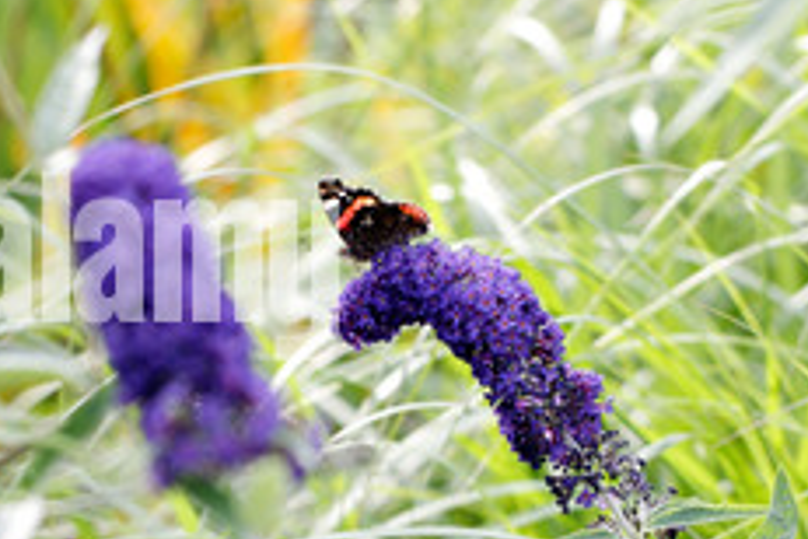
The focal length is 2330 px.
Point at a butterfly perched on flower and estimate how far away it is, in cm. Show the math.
Position in the image: (369, 218)
Edge pixels: (320, 201), (428, 232)
Size in pixels = √((428 − 320)² + (232 − 201)²) = 112 px
Physical size ≈ 3.2 cm
Distance = focal length × physical size ÷ size in pixels = 2330 × 3.2 ÷ 112 = 66.6 cm
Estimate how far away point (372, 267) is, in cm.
65.6
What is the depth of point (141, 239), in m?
0.533
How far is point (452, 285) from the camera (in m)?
0.641
